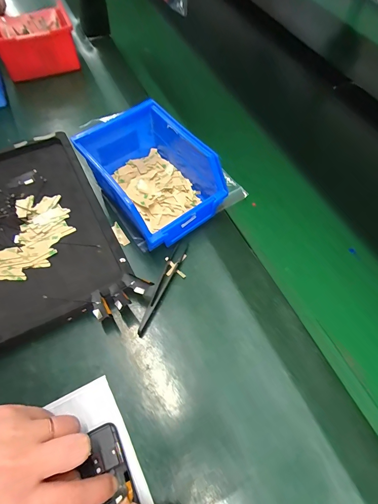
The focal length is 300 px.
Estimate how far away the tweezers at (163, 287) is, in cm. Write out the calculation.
Edges: (183, 239), (142, 337)
True size across the view ≈ 10.8 cm
Size in pixels = √((183 − 142)² + (337 − 239)²) = 106 px
Distance = focal length × true size ÷ size in pixels = 300 × 10.8 ÷ 106 = 30.6 cm
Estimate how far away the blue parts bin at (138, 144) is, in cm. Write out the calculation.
Edges: (119, 115), (198, 227)
True size across the view ≈ 15.6 cm
Size in pixels = √((198 − 119)² + (227 − 115)²) = 137 px
Distance = focal length × true size ÷ size in pixels = 300 × 15.6 ÷ 137 = 34.2 cm
